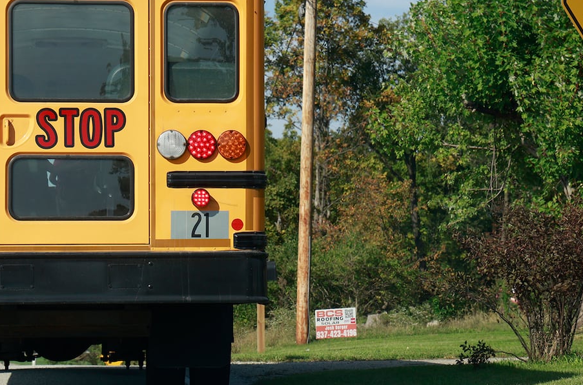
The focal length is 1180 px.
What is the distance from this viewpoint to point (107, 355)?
1212cm

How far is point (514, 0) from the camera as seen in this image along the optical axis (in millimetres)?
22838

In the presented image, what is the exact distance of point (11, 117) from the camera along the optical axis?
890cm

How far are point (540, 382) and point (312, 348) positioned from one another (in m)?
10.1

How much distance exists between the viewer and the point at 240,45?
920 centimetres

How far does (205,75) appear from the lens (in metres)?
9.18

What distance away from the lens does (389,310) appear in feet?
133

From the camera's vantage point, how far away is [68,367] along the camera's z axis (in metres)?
17.3

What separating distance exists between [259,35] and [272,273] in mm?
2061

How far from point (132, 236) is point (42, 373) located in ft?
22.3

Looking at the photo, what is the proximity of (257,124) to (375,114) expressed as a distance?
1966cm

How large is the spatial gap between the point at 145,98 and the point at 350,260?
30.6 meters

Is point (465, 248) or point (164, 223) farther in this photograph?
point (465, 248)

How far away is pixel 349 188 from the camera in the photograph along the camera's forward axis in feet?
151

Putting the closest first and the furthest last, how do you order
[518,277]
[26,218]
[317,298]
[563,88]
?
[26,218] → [518,277] → [563,88] → [317,298]

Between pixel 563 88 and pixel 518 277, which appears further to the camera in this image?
pixel 563 88

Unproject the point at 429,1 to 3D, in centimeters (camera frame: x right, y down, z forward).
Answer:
(304, -422, 2605)

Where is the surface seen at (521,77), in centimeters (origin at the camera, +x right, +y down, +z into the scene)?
(438, -218, 2248)

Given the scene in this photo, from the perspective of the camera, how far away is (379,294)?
41009 millimetres

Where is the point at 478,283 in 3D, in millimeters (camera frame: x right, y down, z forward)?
(2209, 1082, 13995)

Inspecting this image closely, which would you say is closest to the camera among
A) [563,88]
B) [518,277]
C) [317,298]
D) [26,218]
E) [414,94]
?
[26,218]

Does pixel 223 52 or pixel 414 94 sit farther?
pixel 414 94

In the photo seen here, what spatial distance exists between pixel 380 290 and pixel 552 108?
785 inches
